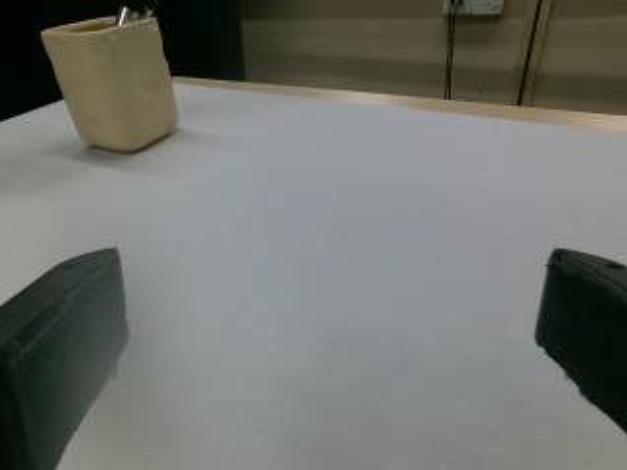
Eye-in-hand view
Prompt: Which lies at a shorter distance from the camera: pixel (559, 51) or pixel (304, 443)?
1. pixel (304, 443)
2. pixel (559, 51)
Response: 1

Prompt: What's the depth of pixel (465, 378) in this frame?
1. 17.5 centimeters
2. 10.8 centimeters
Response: 1

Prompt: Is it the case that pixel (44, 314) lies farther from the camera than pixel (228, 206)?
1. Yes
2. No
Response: 2

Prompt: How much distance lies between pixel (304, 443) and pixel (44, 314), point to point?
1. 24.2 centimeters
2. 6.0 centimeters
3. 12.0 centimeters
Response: 3

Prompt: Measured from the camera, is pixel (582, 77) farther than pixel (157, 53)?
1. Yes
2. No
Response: 1

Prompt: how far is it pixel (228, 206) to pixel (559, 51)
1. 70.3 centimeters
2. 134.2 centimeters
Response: 2

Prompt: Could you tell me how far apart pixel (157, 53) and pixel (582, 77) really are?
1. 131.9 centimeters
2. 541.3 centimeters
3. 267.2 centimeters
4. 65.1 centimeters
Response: 1

